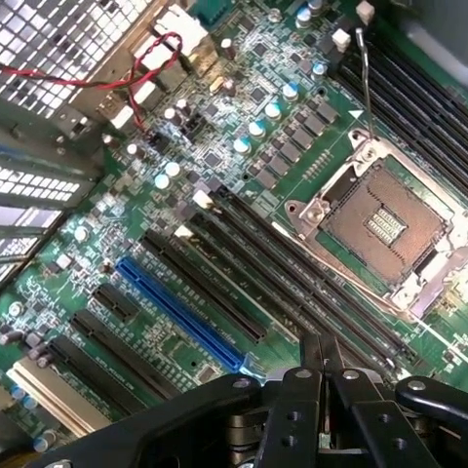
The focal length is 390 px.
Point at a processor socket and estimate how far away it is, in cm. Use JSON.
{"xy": [387, 219], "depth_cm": 22.3}
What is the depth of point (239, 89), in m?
0.223
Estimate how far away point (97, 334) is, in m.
0.214
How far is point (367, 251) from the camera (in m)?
0.222
